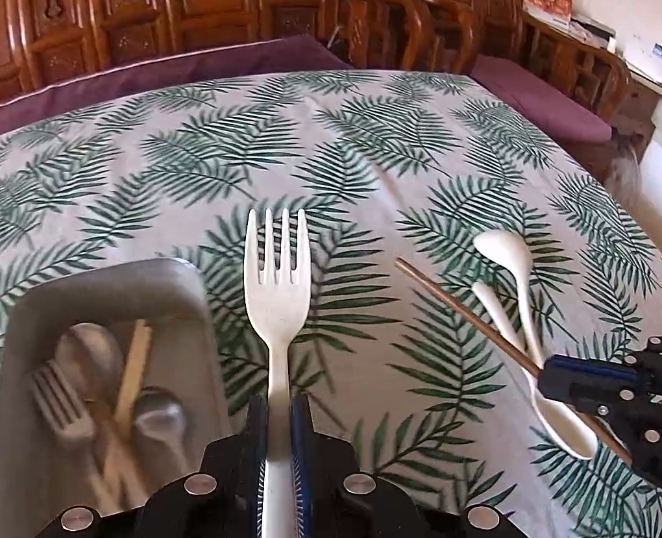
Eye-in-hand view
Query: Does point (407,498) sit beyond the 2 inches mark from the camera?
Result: Yes
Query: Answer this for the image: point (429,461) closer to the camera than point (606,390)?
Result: No
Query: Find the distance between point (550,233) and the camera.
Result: 14.6 inches
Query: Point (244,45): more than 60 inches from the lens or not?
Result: No
